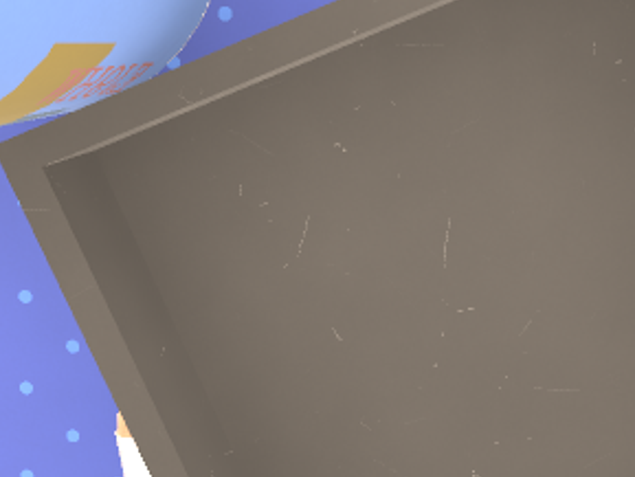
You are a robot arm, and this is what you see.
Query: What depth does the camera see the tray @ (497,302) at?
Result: 190 mm
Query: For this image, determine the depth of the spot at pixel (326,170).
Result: 189 mm
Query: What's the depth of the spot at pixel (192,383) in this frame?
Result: 197 mm
